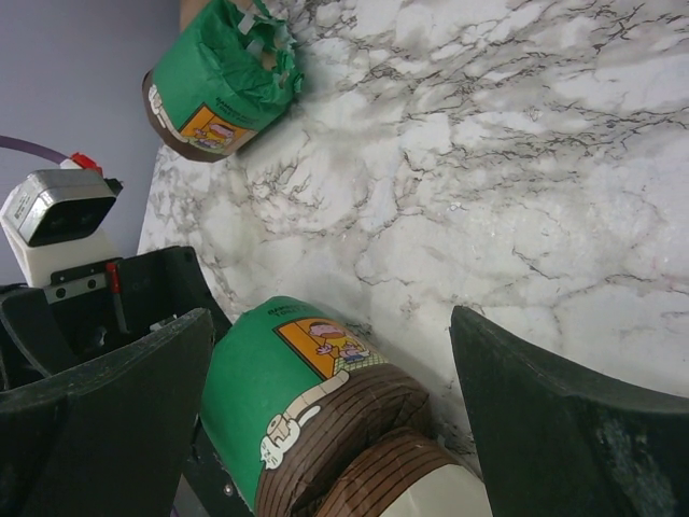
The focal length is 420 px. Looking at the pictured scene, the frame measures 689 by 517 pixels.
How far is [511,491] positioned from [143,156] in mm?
767

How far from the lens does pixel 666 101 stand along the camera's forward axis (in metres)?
0.194

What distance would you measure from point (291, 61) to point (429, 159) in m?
0.162

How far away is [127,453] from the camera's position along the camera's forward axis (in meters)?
0.090

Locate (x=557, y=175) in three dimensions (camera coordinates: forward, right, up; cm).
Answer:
(22.6, 11.3, 4.6)

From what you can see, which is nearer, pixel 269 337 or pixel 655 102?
pixel 655 102

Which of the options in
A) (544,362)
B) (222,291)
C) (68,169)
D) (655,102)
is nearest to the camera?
(544,362)

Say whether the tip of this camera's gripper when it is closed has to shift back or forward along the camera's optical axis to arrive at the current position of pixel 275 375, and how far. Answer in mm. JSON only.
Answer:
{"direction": "forward", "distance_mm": 84}

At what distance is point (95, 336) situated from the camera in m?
0.265

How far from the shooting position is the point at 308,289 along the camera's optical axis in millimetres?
367

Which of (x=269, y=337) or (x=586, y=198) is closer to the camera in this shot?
(x=586, y=198)

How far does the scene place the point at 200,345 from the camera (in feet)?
0.441

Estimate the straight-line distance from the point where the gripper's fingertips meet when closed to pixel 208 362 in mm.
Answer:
44

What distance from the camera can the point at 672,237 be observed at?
187 mm

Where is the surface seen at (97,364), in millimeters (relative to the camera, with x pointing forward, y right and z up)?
(94, -56, -23)

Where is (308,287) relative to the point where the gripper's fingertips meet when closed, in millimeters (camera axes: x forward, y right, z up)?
(219, -28, -3)

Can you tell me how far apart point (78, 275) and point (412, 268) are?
0.695 feet

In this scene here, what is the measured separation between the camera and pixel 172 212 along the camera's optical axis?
0.608 m

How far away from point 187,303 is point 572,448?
276 millimetres

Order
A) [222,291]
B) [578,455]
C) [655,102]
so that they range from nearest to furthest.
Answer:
[578,455]
[655,102]
[222,291]

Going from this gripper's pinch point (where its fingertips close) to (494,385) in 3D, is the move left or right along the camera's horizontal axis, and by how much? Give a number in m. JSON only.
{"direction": "right", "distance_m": 0.042}

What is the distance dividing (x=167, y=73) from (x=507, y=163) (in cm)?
31.4

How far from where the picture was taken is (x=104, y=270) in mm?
270

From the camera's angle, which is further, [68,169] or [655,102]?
[68,169]

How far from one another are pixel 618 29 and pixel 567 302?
0.462 ft

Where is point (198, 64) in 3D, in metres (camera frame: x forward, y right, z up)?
(0.356, -0.126, 0.167)

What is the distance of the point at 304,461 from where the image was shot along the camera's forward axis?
0.197 m
